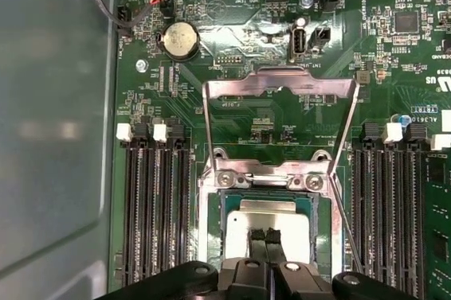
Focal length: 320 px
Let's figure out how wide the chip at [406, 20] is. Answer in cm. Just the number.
1.1
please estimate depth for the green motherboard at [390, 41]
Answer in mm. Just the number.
165
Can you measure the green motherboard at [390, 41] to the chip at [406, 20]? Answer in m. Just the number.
0.014
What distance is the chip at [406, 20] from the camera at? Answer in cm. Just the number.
16.5
